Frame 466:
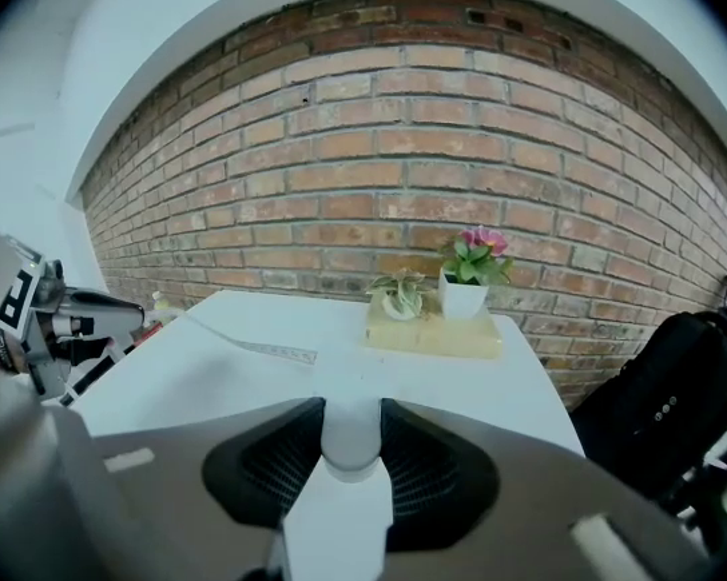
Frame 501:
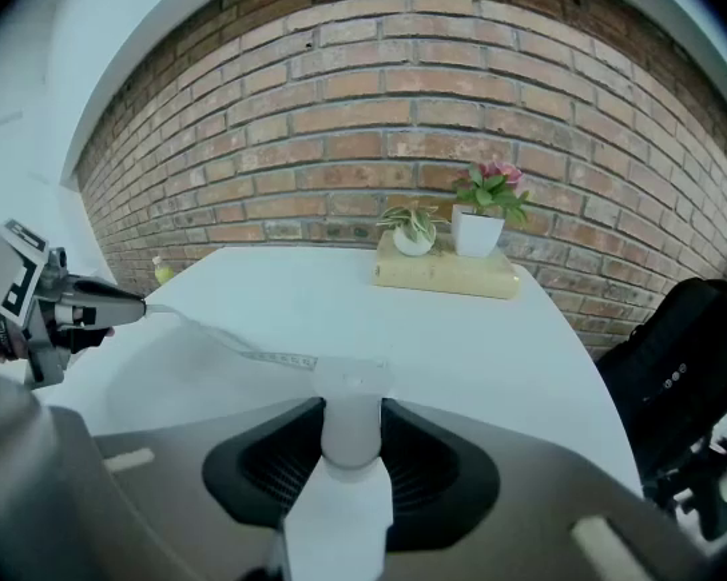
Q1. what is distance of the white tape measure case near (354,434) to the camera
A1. 9.7 cm.

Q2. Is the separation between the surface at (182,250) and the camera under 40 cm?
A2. No.

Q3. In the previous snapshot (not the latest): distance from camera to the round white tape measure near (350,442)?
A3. 8.8 cm.

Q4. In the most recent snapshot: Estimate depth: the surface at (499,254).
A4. 30.4 cm.

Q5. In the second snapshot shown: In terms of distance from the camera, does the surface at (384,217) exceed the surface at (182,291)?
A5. No.

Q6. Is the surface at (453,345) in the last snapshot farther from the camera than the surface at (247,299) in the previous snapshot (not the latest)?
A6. No.

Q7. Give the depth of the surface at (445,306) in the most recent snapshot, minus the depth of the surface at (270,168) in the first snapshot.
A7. -11.2 cm.

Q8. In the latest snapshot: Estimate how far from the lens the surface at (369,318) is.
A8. 25.8 cm.

